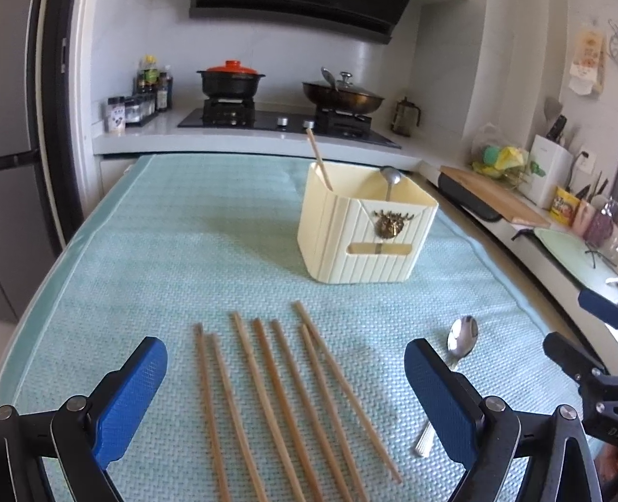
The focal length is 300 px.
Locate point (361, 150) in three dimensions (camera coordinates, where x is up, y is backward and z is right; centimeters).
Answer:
(29.9, -84.1, 15.9)

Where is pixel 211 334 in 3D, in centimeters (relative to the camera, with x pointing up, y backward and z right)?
(-8.5, -28.5, -9.9)

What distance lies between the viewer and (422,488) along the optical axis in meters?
0.176

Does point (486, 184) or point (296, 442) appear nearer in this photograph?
point (296, 442)

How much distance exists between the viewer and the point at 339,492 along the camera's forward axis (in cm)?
17.2

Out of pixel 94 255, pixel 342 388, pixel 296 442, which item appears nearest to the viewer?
pixel 296 442

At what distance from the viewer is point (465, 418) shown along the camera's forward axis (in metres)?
0.065

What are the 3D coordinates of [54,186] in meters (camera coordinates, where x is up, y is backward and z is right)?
(0.195, -0.609, -0.726)

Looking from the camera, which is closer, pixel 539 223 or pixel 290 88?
pixel 539 223

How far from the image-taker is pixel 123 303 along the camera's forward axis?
0.950 feet

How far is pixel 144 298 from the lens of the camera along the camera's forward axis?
302mm

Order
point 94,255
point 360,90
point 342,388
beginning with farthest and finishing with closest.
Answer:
point 360,90
point 94,255
point 342,388

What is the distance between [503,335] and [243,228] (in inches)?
17.12

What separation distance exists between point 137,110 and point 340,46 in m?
0.925

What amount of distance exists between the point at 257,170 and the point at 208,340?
504 millimetres

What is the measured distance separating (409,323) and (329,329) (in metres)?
0.107

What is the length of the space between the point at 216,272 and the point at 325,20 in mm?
1173

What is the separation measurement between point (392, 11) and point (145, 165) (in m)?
1.145

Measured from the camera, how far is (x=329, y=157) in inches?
32.77

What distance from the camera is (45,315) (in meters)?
0.237

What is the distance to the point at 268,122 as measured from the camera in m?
0.945

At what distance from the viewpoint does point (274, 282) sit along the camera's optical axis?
1.216 feet

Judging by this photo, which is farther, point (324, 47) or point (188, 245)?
point (324, 47)
